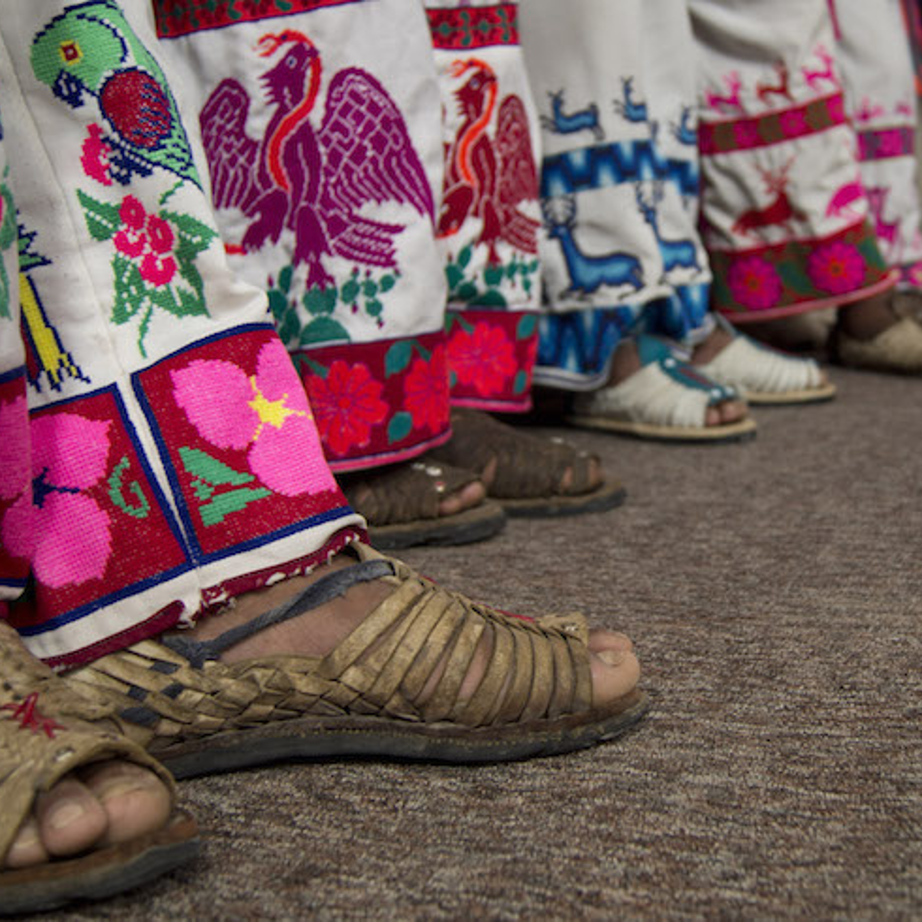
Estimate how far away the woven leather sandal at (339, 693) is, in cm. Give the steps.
Edges: (65, 675), (591, 650)
Actual span ≈ 26.1 cm
Span in the image = √((591 - 65)² + (675 - 650)²) = 527 px
Focal length ≈ 1190 px
Depth = focal length · actual span / span in the image = 1190 · 26.1 / 527 = 58.9 cm
